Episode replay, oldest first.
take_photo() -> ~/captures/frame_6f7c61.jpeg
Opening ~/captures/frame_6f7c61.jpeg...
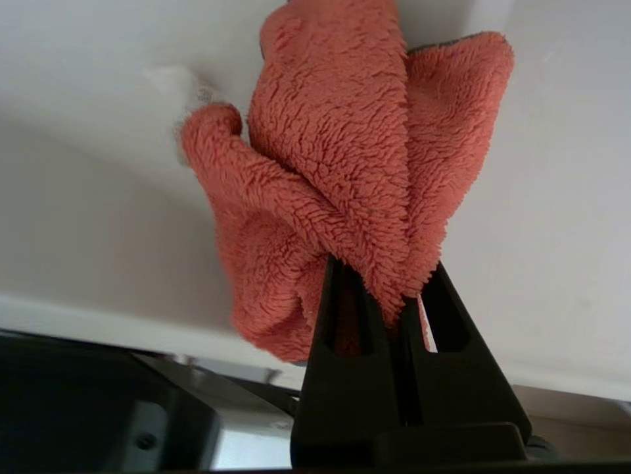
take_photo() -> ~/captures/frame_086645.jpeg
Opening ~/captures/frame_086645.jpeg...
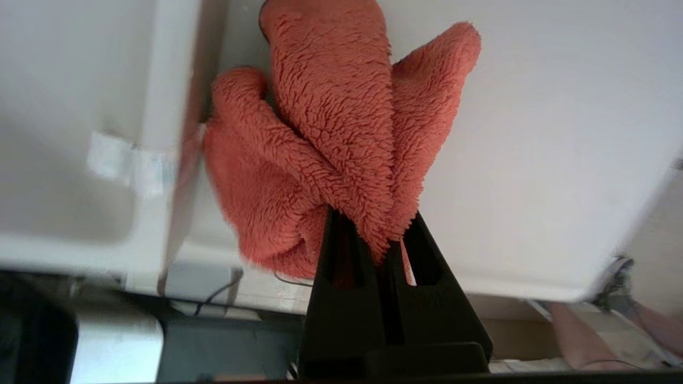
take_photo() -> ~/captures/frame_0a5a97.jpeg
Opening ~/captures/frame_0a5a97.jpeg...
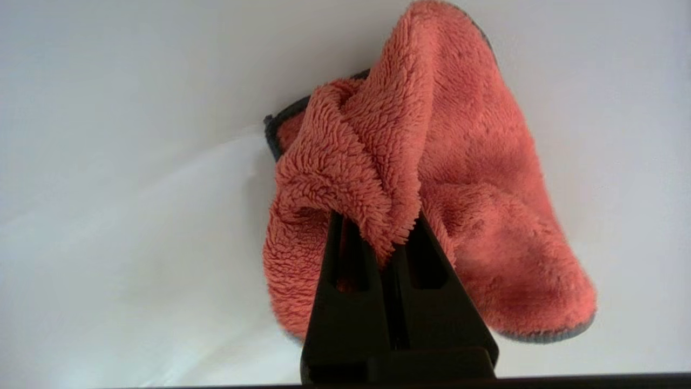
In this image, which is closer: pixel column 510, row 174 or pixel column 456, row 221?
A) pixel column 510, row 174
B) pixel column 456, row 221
B
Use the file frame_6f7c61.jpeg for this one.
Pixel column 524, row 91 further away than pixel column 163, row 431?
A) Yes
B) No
B
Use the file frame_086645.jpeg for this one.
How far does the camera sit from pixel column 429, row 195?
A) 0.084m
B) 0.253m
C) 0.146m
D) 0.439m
B
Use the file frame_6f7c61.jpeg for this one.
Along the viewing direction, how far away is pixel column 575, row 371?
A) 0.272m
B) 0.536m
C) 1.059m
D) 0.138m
A
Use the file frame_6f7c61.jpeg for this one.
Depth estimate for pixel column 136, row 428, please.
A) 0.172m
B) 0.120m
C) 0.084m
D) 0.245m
D
